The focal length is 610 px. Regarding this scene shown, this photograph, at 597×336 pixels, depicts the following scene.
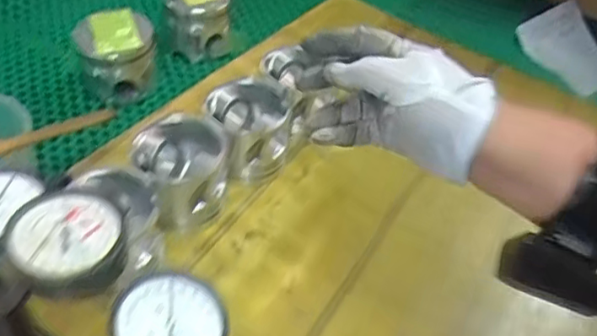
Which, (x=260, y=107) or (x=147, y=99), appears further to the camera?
(x=147, y=99)

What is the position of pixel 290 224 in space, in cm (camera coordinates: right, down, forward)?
(-0.8, 5.8, 63.1)

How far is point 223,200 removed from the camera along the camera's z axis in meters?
0.642

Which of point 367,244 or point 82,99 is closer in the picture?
point 367,244

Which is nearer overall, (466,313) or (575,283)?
(575,283)

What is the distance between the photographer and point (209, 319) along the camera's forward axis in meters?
0.293

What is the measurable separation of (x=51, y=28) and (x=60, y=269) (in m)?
0.694

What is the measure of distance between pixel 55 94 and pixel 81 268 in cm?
55.3

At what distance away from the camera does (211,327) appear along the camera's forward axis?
29.1 cm

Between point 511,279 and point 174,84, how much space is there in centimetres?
54.5

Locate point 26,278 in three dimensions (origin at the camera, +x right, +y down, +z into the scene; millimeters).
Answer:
(-120, 48, 270)

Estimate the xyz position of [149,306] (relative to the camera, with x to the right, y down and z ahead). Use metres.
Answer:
(-0.070, 0.065, 0.288)

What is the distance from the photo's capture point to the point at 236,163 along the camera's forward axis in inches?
25.21

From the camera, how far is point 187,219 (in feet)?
1.954

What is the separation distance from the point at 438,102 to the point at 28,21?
0.710 metres

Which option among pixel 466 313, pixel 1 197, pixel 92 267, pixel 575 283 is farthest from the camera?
pixel 466 313

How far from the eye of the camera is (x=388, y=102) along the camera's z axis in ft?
1.271

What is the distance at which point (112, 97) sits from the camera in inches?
29.30

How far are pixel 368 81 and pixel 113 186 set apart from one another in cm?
29.8

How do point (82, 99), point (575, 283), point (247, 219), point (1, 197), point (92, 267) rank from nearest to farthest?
point (92, 267), point (1, 197), point (575, 283), point (247, 219), point (82, 99)

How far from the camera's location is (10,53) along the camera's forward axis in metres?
0.816

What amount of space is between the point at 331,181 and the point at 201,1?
12.61 inches

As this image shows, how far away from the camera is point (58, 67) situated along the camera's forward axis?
814 millimetres
